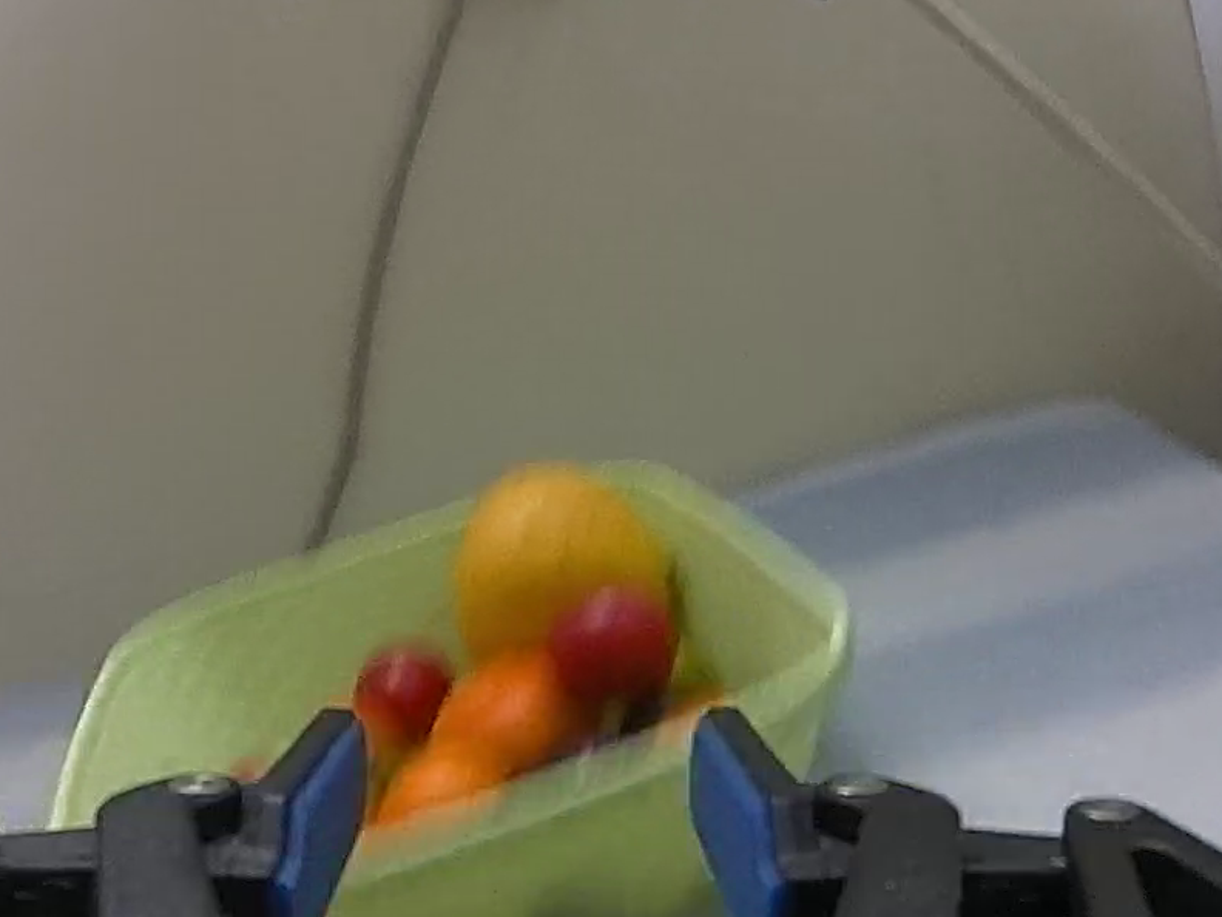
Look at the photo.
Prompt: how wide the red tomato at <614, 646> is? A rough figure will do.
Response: 3 cm.

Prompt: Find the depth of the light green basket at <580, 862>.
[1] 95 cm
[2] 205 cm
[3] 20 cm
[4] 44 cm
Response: [3] 20 cm

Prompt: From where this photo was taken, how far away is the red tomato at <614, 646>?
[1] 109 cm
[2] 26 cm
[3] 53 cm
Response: [2] 26 cm

